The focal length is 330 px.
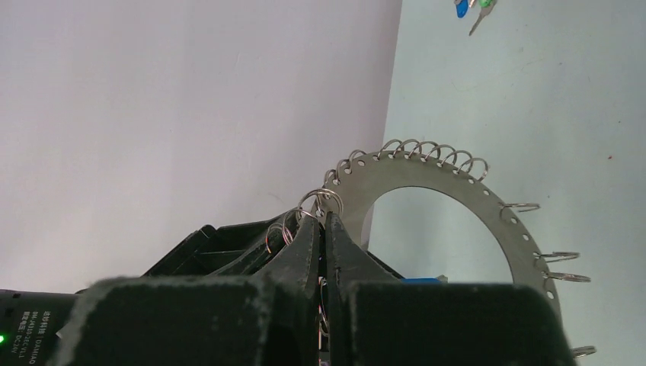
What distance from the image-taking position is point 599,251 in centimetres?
26.5

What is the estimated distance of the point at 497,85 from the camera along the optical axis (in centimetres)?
40.0

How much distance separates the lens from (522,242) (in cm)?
18.5

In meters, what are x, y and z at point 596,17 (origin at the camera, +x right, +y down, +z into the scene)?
(0.242, -0.149, 0.290)

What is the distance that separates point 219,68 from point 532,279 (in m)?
0.69

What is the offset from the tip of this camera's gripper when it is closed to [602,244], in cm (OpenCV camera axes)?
(22.5, 3.2, 11.4)

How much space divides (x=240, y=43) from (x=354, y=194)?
0.63 metres

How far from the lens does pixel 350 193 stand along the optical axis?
7.19 inches

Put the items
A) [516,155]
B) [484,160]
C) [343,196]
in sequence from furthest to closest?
[484,160] > [516,155] > [343,196]

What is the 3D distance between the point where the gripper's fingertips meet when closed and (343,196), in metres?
0.04

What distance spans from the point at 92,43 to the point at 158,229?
39.1cm

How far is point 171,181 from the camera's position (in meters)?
0.69

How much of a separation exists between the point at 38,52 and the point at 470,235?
821 mm

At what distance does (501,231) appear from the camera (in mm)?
189

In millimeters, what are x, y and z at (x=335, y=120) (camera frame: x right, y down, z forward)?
(23, -149, 764)

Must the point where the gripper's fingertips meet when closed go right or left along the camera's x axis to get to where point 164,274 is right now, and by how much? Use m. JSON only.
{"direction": "left", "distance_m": 0.093}

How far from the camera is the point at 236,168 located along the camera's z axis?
722 millimetres

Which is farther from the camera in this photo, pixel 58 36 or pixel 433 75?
pixel 58 36

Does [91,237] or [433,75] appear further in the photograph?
[91,237]

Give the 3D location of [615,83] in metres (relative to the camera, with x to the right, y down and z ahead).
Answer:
(0.239, -0.083, 0.267)

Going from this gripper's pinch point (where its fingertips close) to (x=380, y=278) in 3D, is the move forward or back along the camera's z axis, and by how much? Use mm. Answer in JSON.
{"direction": "back", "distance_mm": 72}

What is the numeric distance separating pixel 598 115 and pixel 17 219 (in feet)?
3.02

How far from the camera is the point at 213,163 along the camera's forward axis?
2.330 feet

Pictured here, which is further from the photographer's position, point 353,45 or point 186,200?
point 353,45

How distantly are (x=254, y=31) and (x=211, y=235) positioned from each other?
24.22 inches

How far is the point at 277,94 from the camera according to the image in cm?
72.9

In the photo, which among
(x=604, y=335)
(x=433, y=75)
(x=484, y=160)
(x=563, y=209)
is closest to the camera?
(x=604, y=335)
